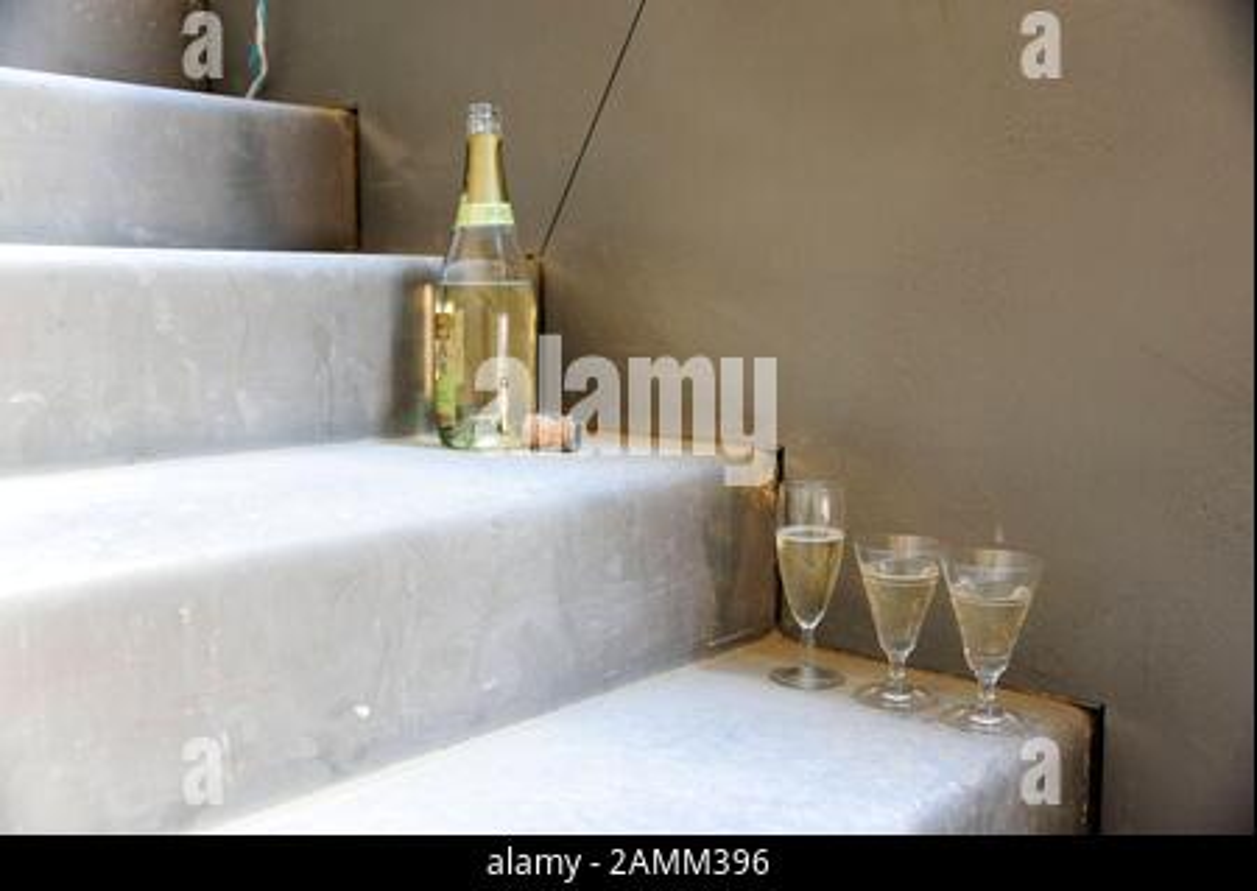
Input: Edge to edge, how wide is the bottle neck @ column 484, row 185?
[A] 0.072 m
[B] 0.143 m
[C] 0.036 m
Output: [C] 0.036 m
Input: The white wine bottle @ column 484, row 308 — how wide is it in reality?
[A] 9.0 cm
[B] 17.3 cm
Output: [A] 9.0 cm
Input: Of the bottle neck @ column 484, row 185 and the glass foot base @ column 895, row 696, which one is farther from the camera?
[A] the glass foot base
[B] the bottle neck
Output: [B] the bottle neck
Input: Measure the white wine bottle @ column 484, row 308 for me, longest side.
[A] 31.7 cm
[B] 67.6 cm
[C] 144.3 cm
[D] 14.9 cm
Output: [A] 31.7 cm
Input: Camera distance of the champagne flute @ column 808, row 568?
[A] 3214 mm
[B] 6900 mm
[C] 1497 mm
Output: [C] 1497 mm
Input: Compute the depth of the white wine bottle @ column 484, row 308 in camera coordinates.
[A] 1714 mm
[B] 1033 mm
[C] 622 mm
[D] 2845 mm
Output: [A] 1714 mm
